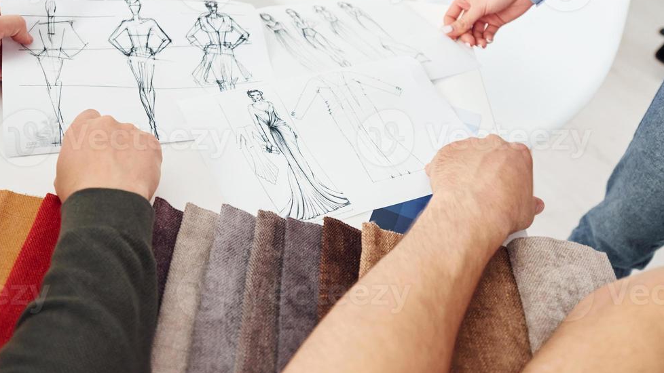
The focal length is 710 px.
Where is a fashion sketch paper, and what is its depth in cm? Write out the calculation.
Pixel: (326, 139)
Edges: (196, 147), (466, 127)
Apparent size = sqrt((466 - 196)**2 + (147 - 127)**2) = 271 px
Actual size ~ 27.7 cm
Distance = focal length * actual size / apparent size = 710 * 27.7 / 271 = 72.6 cm
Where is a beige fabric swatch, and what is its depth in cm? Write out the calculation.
Pixel: (555, 281)
Edges: (529, 345), (577, 243)
Apparent size = sqrt((577 - 529)**2 + (345 - 243)**2) = 113 px
Actual size ~ 9.4 cm
Distance = focal length * actual size / apparent size = 710 * 9.4 / 113 = 59.1 cm
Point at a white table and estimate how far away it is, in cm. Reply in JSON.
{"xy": [183, 166], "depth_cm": 69.2}
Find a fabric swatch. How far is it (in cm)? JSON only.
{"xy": [9, 305], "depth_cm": 54.4}
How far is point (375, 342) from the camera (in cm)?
50.4
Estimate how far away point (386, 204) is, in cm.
67.9
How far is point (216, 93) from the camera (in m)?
0.757
